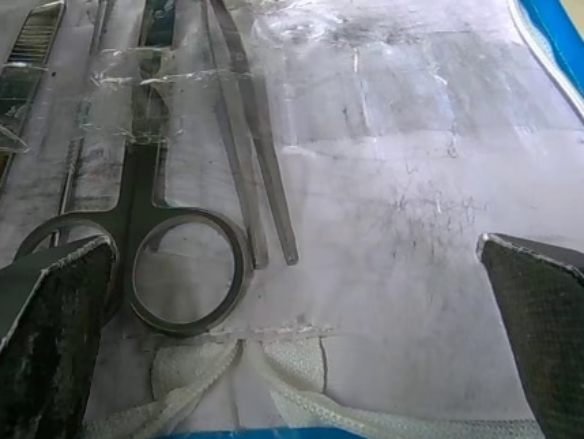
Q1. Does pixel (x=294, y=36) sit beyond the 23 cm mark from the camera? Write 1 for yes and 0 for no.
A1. 0

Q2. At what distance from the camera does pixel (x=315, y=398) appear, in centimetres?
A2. ~8.8 cm

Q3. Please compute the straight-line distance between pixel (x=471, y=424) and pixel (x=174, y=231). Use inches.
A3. ~2.6 in

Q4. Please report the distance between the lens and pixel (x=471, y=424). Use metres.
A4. ~0.088 m

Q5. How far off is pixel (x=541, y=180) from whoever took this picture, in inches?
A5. ~4.8 in

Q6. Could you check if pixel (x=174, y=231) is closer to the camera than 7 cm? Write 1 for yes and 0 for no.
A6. 0

